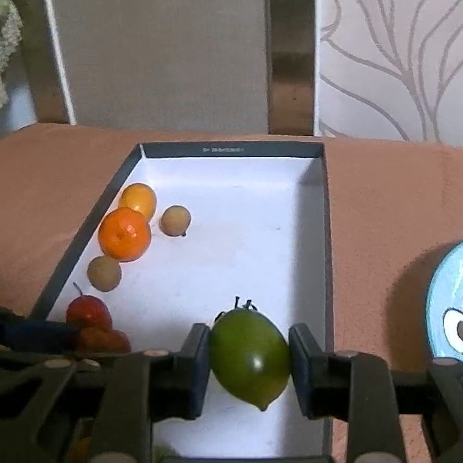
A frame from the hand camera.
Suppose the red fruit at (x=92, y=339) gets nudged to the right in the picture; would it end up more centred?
yes
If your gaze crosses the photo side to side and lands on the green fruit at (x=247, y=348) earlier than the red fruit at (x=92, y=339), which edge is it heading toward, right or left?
left
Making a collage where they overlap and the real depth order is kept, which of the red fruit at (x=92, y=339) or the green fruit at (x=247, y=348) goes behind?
the red fruit
